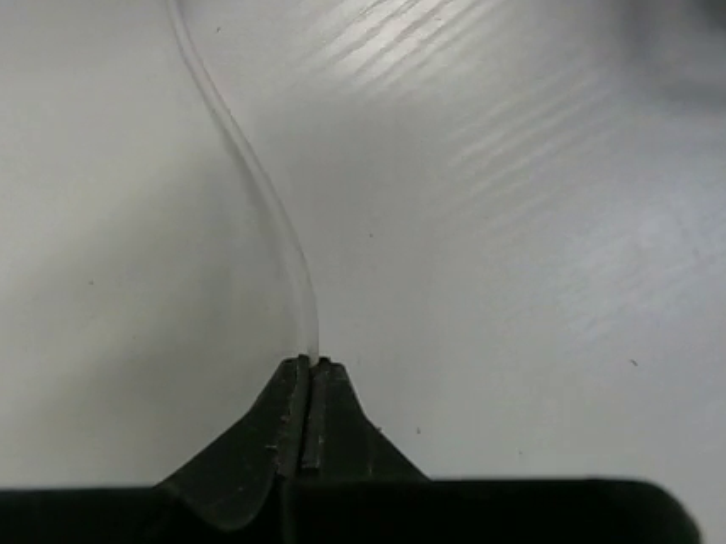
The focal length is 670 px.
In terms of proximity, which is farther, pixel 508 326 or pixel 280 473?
pixel 508 326

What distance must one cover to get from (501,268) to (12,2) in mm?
127

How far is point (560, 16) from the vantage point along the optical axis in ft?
0.49

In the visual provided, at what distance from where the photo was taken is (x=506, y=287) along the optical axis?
16.3 centimetres

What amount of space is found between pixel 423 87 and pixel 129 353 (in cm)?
9.6

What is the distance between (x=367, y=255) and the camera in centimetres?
16.1

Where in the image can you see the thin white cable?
(241, 156)

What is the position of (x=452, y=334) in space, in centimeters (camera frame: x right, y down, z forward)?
(2.2, 1.6, 16.5)

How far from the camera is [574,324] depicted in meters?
0.17

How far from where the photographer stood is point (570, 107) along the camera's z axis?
0.15 meters

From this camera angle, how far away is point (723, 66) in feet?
0.50

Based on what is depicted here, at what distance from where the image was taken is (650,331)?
166 mm

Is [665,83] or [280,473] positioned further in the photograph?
[665,83]

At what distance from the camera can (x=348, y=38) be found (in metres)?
0.15

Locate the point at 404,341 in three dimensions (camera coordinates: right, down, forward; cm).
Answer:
(1.0, 1.7, 16.6)

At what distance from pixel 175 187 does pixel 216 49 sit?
3.3 centimetres

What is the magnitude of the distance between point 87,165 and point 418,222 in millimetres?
79
